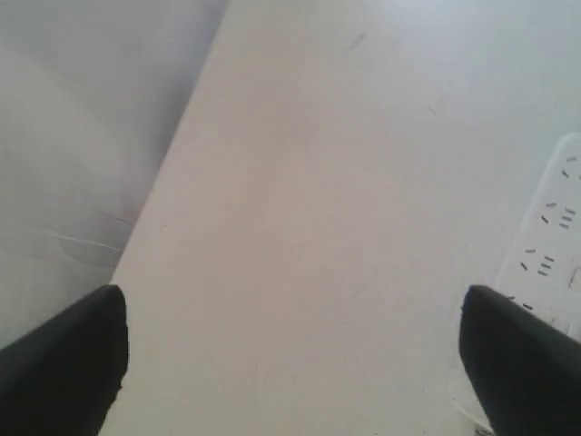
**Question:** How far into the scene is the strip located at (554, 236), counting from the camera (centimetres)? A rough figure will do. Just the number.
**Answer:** 39

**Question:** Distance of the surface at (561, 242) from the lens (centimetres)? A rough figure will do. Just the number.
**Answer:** 38

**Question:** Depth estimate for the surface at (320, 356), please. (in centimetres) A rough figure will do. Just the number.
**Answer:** 47

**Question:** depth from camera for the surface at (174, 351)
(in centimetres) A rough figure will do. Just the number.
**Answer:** 59

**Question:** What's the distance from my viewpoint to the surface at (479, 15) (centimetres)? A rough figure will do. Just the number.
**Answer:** 51

